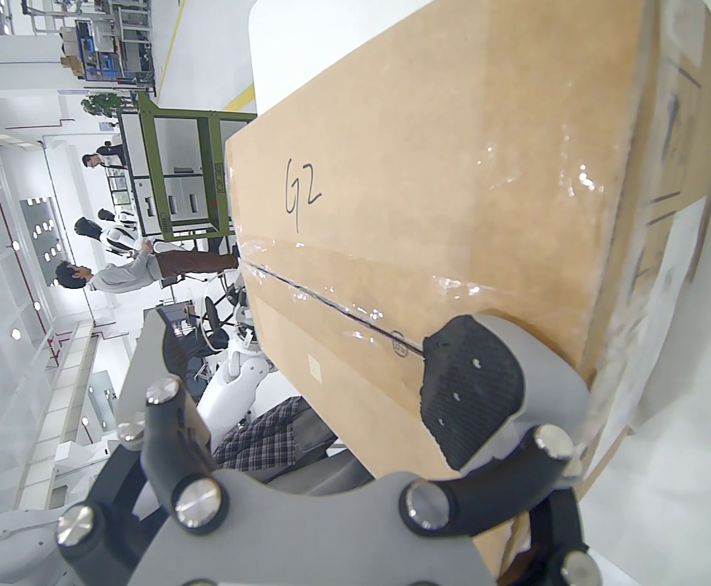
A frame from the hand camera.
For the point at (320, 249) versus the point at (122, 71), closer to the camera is the point at (320, 249).
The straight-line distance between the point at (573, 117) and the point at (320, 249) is 0.14 meters.
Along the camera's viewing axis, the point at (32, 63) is 3.58 meters out.
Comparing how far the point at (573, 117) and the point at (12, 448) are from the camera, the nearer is the point at (573, 117).
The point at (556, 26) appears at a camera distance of 0.07 meters.
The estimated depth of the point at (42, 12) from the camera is 3.25 meters.
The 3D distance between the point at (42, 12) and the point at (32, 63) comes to 0.75 meters.
